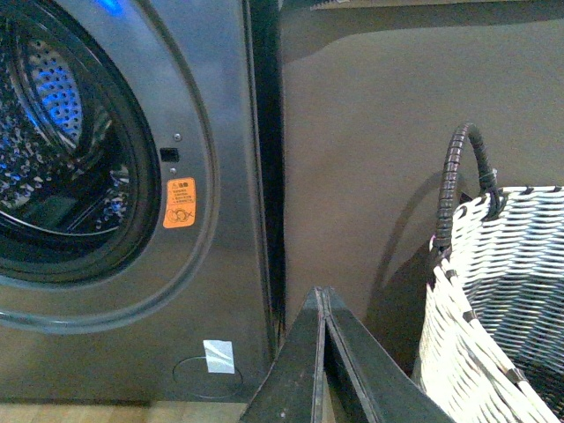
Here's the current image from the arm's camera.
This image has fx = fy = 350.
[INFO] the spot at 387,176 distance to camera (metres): 0.375
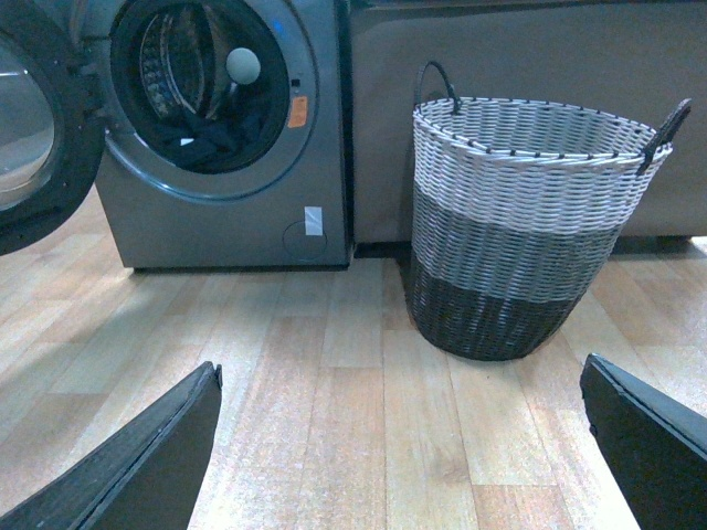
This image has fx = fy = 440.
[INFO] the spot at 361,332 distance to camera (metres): 0.963
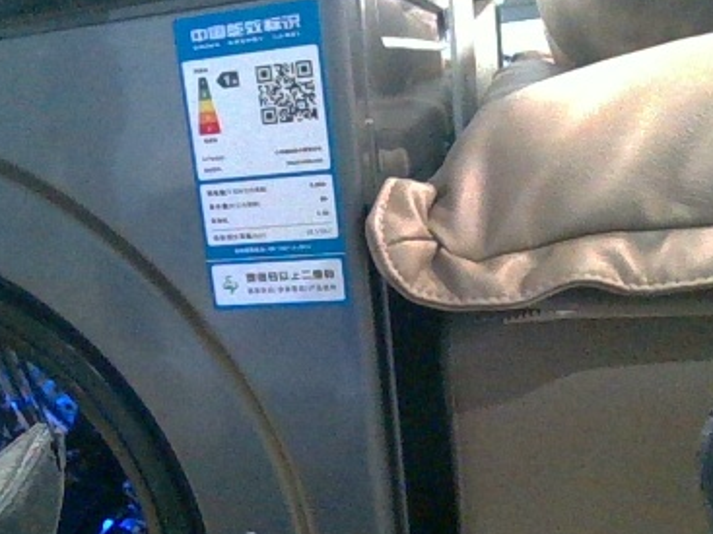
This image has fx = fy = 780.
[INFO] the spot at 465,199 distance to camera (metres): 0.347
